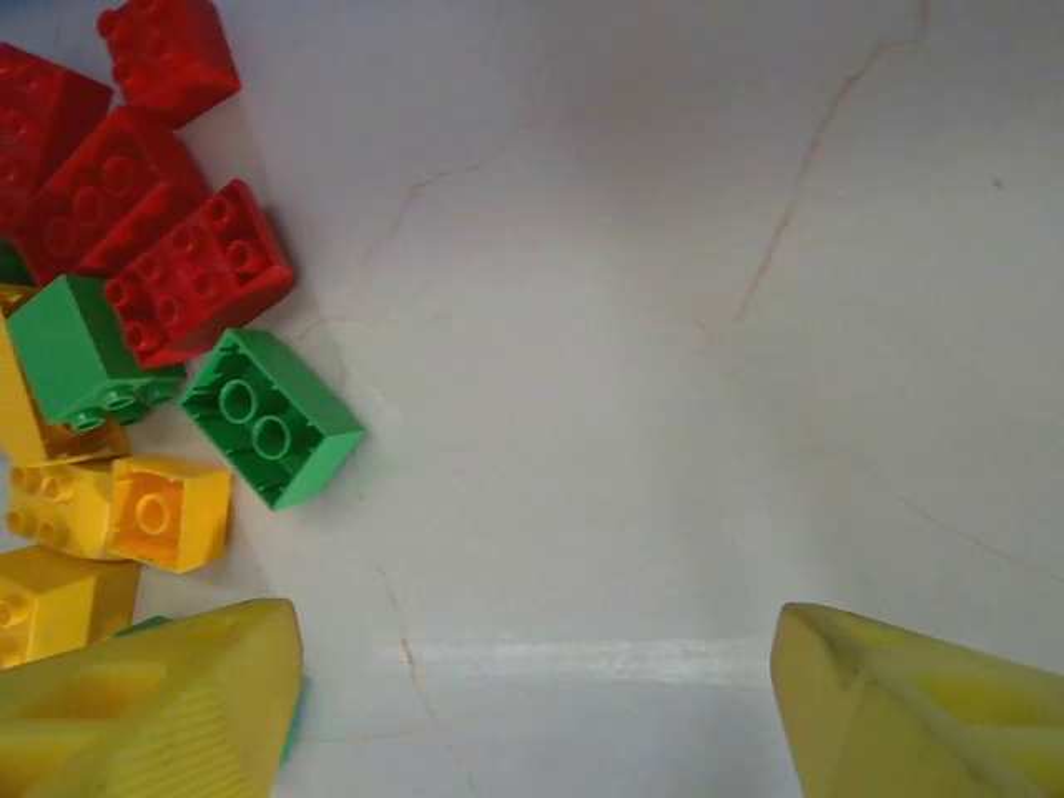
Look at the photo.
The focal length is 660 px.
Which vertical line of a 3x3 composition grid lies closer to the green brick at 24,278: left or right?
left
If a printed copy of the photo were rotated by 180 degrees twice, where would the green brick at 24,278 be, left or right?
left
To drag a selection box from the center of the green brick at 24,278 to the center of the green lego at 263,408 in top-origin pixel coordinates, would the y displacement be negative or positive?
positive
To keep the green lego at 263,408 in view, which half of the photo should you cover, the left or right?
right
